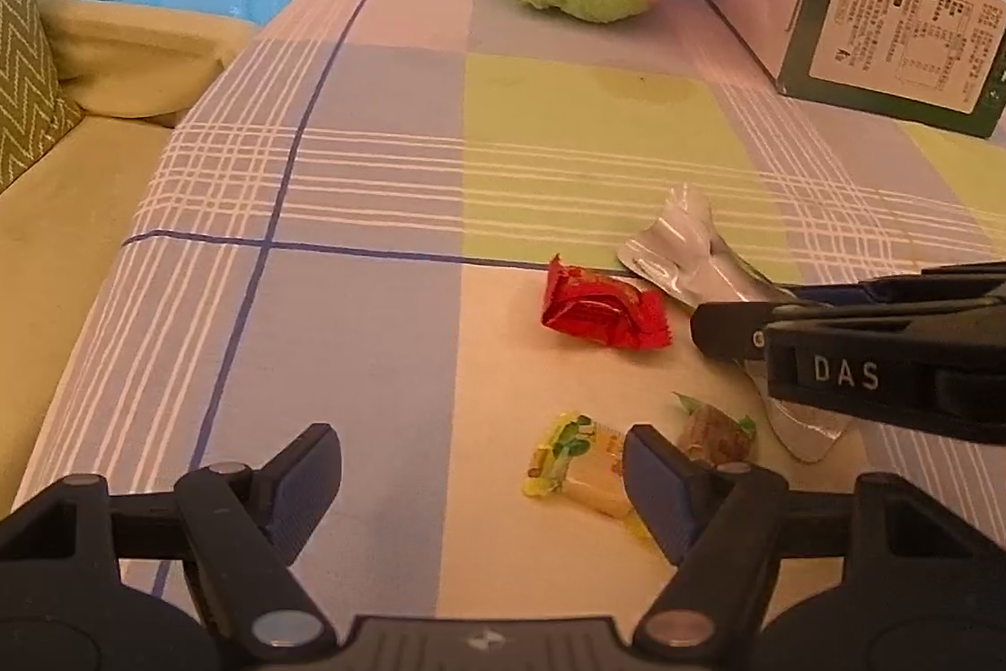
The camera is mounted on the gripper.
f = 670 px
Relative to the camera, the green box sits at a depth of 348 mm.
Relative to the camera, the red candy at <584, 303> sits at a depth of 225 mm.
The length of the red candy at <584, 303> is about 46 mm.
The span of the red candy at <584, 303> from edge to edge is 22 mm.
